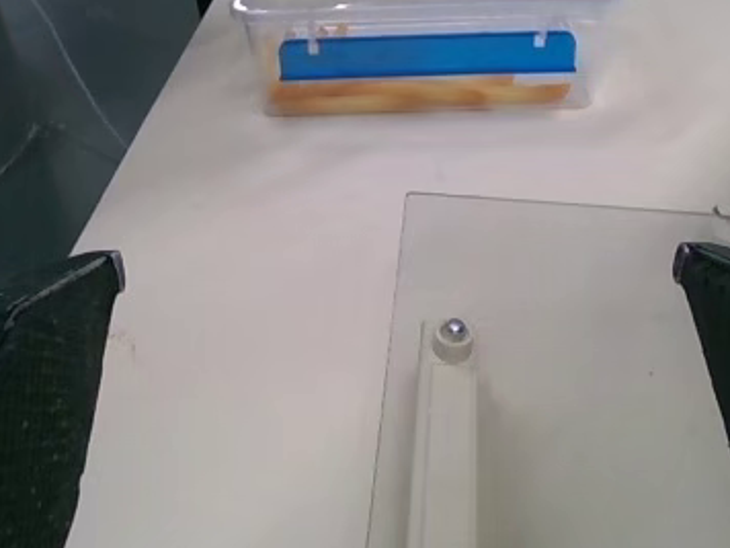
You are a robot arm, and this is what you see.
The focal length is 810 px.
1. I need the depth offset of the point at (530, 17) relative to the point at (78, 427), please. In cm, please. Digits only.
29.6
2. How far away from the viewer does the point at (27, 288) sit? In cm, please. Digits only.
8.0
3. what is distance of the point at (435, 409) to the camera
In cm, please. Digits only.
24.7
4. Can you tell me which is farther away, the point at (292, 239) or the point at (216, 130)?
point at (216, 130)
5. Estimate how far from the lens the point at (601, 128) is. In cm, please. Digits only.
41.2
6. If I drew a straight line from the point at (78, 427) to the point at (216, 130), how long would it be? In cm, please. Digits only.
36.0
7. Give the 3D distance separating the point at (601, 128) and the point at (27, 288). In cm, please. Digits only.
37.4
